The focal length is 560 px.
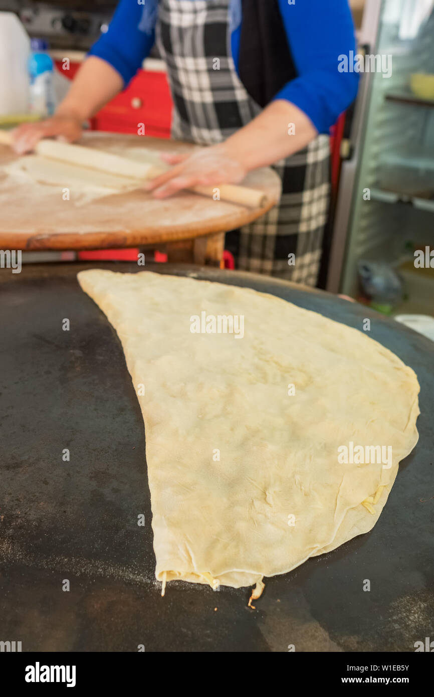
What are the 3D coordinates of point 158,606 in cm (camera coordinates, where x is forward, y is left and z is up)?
(57, 6, -26)

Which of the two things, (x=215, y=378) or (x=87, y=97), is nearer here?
(x=215, y=378)

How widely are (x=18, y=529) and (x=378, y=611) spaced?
406 millimetres

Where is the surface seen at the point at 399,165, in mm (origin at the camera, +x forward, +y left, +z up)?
(2863, -926, 932)

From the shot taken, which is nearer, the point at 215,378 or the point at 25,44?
the point at 215,378

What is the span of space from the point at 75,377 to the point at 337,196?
2.25 metres

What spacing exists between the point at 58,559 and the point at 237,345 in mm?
520

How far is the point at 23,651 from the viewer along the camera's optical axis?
53 cm

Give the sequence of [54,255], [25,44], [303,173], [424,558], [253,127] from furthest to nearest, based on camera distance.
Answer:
[54,255] > [25,44] > [303,173] > [253,127] > [424,558]

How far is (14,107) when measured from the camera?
2.41 metres

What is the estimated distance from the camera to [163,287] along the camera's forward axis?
1.20m

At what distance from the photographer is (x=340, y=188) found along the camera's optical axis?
9.25ft

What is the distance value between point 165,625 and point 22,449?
1.08ft

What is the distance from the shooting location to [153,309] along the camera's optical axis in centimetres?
112

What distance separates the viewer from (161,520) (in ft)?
2.18

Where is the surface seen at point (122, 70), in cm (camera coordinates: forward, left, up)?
(203, 34, 100)

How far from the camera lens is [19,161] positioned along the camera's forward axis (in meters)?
1.62

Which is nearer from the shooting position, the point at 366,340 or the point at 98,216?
the point at 366,340

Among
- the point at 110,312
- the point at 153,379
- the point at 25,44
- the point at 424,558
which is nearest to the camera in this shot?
the point at 424,558

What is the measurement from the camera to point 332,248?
299 cm

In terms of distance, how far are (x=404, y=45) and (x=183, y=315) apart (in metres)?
2.22

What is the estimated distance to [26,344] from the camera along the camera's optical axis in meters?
0.98

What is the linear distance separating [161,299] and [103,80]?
4.04 feet
